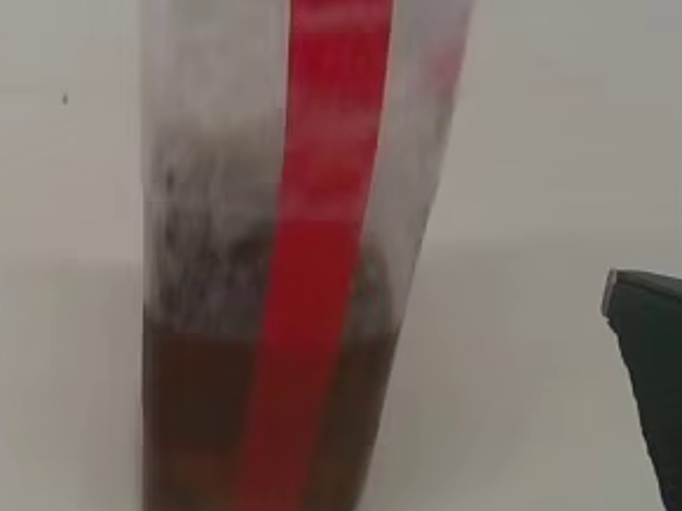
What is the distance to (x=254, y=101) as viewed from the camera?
0.423 ft

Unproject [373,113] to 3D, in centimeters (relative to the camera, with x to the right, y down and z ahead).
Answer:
(0.4, -2.0, 13.2)

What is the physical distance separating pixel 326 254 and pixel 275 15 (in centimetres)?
4.0

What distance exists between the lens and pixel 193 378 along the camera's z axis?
0.156 metres

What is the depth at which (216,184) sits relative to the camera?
0.448 ft

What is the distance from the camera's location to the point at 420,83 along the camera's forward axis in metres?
0.132

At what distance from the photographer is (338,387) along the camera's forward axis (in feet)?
0.529

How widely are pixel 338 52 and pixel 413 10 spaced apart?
0.011m

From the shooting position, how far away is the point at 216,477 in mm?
169

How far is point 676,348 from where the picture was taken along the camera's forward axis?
0.093 m

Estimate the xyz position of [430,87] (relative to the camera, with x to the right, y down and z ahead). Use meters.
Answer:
(0.012, -0.024, 0.133)

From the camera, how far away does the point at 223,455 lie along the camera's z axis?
0.544 ft

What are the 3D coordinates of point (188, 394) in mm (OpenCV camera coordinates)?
(-26, 24, 158)

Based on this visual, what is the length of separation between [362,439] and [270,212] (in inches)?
2.10

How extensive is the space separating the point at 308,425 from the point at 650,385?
0.078 metres

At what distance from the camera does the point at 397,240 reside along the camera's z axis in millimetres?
148
